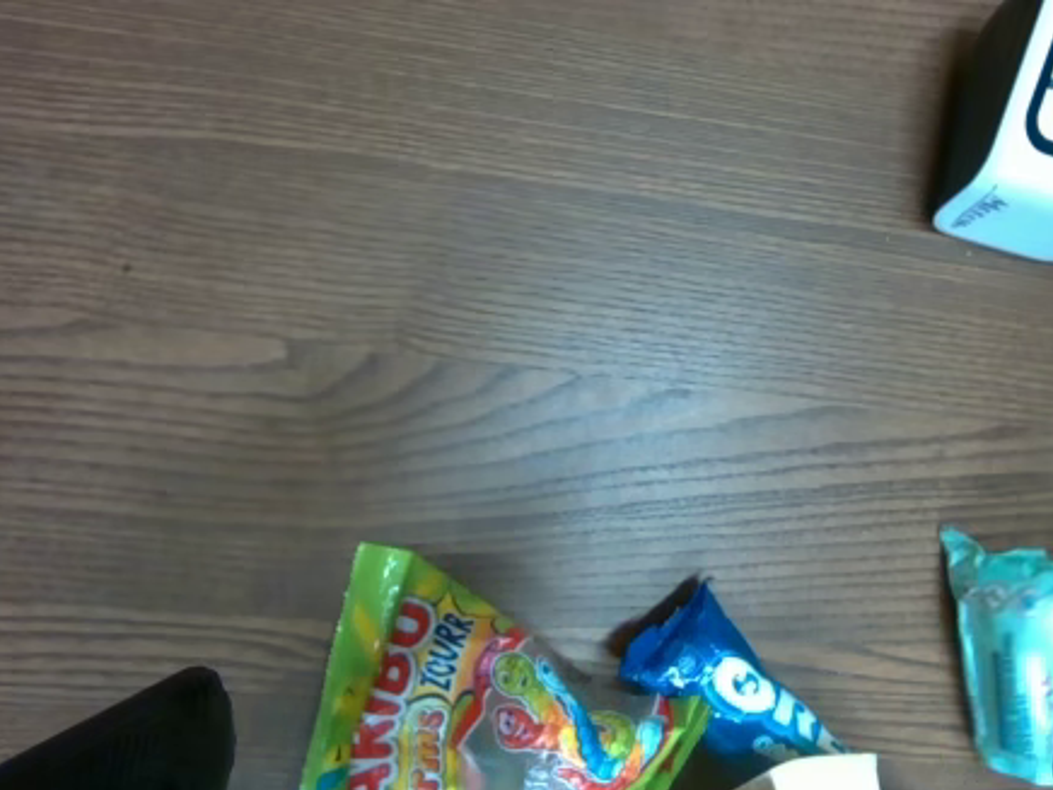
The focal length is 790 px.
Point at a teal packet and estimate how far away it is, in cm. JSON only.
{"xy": [1034, 602], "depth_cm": 37.1}
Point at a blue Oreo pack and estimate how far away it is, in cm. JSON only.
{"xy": [691, 655], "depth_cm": 34.9}
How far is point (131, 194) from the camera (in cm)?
34.4
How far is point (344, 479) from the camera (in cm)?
35.6
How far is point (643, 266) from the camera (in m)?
0.386
